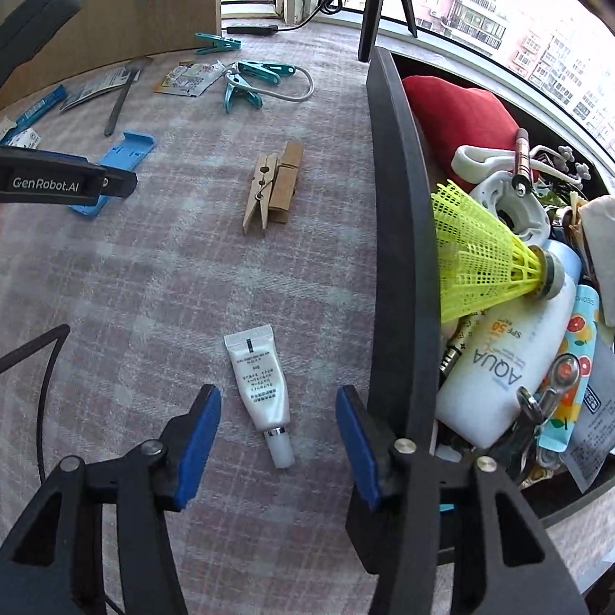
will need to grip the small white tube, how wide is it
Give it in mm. 21
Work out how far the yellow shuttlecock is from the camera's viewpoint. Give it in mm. 87
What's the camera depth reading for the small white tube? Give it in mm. 134
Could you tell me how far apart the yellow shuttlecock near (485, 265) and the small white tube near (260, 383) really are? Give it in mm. 109
